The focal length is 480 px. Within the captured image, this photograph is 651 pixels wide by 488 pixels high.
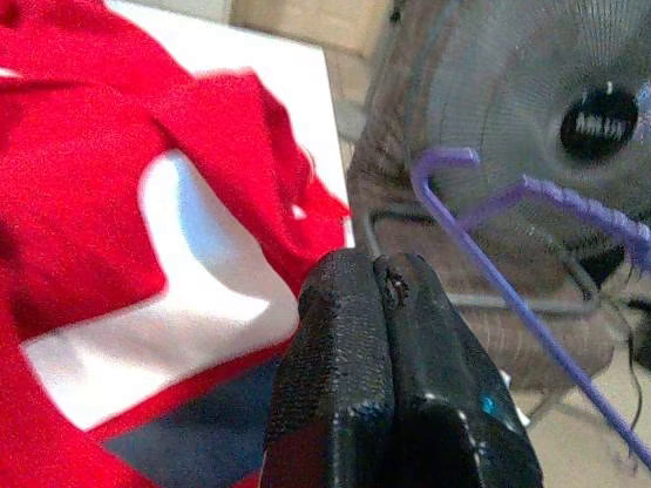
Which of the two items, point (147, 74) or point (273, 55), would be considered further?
point (273, 55)

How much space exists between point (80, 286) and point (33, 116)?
11.1cm

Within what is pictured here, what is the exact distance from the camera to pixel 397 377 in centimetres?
6.2

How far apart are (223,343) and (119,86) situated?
160 mm

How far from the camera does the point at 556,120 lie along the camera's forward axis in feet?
1.913

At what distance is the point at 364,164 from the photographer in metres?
0.925

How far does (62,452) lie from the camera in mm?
98

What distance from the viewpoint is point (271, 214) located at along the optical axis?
0.347ft

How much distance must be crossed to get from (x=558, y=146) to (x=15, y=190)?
2.063 feet

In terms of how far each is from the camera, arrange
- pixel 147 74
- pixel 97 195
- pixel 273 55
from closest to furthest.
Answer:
pixel 97 195, pixel 147 74, pixel 273 55

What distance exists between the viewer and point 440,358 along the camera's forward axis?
0.062 metres

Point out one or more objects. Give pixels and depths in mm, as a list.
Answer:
- fan (562, 107): 576 mm

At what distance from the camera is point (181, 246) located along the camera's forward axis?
11.1 centimetres

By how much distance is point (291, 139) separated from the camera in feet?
0.632

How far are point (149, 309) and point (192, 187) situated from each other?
3.0 cm

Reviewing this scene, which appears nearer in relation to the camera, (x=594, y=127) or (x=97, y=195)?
(x=97, y=195)

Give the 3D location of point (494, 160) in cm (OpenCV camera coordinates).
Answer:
(22.6, -11.2, 63.0)

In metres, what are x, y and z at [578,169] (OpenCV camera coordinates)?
(0.331, -0.097, 0.613)
